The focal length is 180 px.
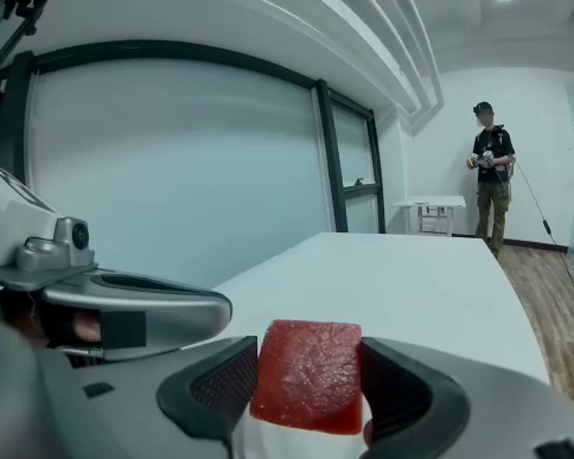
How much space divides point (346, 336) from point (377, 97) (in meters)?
2.04

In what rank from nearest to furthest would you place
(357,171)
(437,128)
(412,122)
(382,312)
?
(382,312), (357,171), (437,128), (412,122)

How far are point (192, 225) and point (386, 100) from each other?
198.8 centimetres

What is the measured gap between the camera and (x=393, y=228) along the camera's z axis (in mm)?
1912

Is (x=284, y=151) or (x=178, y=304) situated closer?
(x=178, y=304)

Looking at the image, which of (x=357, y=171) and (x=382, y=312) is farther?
(x=357, y=171)

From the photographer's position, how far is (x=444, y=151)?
6.315 ft

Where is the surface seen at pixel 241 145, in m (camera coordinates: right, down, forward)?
(-0.240, -0.441, 0.906)

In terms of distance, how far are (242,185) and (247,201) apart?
0.08m

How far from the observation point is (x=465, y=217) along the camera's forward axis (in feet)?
6.13

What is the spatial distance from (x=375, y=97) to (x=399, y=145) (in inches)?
21.35

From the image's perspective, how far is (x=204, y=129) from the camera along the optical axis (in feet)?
2.55

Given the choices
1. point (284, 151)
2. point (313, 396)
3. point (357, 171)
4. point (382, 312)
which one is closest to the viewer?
point (313, 396)

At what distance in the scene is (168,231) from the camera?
70.4 centimetres

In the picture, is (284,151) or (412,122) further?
(412,122)

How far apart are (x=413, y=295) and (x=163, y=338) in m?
0.34

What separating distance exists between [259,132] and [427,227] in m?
2.44

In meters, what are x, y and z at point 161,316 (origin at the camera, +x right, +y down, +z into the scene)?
(-0.065, 0.042, 0.077)

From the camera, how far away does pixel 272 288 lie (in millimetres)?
384

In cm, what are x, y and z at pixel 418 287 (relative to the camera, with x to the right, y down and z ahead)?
(24.1, 10.2, 26.7)

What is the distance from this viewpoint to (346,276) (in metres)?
0.37

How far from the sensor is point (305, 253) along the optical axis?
1.855 feet

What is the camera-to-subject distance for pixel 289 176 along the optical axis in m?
1.12
